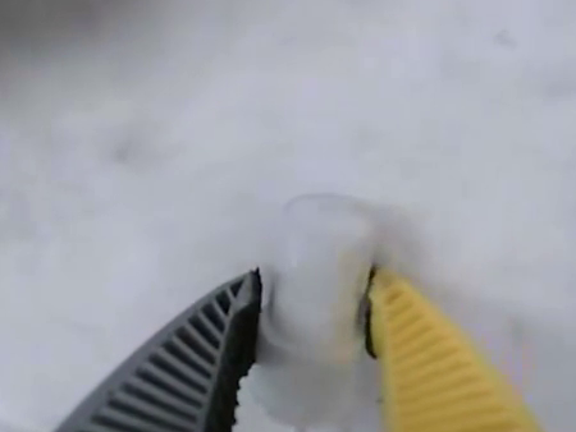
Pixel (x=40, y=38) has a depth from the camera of 4.6 inches.
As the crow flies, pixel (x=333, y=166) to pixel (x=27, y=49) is 2.6 inches.
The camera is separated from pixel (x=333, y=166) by 4.7 inches.
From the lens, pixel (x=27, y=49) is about 4.7 inches away.
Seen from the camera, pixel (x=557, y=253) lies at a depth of 4.7 inches.
